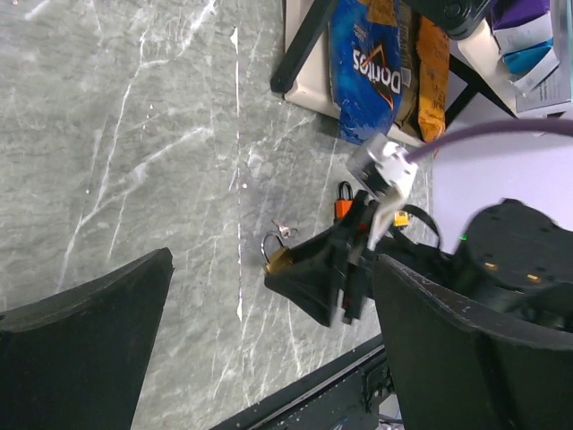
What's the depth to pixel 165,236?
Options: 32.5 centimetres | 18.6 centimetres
32.5 centimetres
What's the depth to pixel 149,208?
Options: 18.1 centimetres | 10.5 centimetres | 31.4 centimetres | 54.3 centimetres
31.4 centimetres
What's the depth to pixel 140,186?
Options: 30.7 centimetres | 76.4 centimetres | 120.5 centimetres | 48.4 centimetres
30.7 centimetres
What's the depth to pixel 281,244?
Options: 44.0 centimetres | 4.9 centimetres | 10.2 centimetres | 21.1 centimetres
44.0 centimetres
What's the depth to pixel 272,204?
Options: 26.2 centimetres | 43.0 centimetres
43.0 centimetres
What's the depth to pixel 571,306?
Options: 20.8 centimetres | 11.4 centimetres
20.8 centimetres
